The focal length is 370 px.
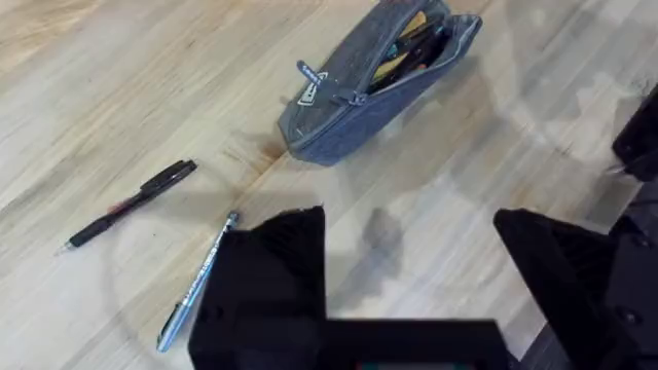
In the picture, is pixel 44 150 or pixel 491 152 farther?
pixel 491 152

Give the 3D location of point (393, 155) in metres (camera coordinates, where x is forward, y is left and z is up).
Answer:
(0.421, -0.076, 0.037)

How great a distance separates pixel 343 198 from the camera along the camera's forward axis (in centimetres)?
40.4

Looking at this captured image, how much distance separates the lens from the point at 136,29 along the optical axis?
37.3 centimetres

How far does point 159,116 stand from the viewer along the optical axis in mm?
369

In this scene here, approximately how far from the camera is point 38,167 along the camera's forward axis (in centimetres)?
34.2

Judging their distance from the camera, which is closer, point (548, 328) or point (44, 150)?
point (44, 150)

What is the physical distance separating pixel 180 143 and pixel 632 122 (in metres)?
0.569

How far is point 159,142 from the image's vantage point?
367mm

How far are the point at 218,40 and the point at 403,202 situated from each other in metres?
0.263

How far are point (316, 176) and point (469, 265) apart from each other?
0.204 metres

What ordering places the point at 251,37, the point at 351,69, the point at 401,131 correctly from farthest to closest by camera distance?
the point at 401,131 → the point at 251,37 → the point at 351,69

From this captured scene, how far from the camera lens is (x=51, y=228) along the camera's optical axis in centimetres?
33.9

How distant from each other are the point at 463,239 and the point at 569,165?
0.180 meters

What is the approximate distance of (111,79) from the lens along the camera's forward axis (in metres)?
0.363

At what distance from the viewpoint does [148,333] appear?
34.8 centimetres

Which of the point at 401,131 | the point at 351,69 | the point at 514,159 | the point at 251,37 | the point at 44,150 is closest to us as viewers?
the point at 351,69

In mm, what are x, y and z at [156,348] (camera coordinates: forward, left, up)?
(347, 157, -149)

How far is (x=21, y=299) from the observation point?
0.328m

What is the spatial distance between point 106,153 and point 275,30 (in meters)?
0.212

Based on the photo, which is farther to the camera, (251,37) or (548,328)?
(548,328)

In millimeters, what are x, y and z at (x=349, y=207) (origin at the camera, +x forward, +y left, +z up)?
(404, -25, -20)

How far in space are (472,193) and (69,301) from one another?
0.426 meters
